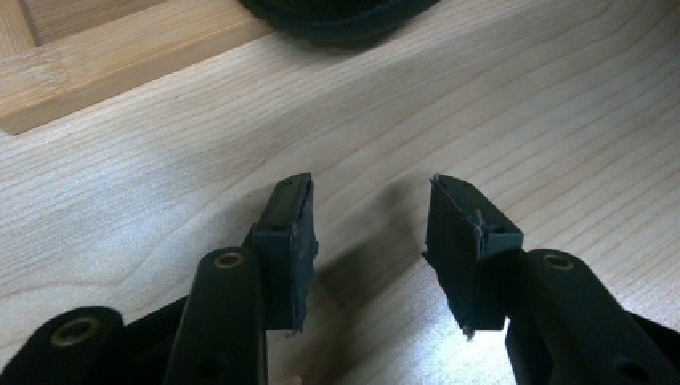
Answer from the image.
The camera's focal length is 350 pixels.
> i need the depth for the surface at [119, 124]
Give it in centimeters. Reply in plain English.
Relative to the camera, the surface at [119, 124] sits at a depth of 11.9 cm.
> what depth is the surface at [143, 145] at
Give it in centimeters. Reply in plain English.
The camera sees the surface at [143, 145] at a depth of 11.8 cm.
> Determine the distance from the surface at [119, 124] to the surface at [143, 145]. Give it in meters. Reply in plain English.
The segment joining the surface at [119, 124] and the surface at [143, 145] has a length of 0.012 m.
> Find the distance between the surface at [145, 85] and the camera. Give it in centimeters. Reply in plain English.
Measured from the camera, the surface at [145, 85] is 12.4 cm away.
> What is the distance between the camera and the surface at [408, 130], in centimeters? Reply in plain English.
From where the picture was taken, the surface at [408, 130] is about 12.7 cm away.
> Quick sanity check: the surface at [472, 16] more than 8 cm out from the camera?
yes
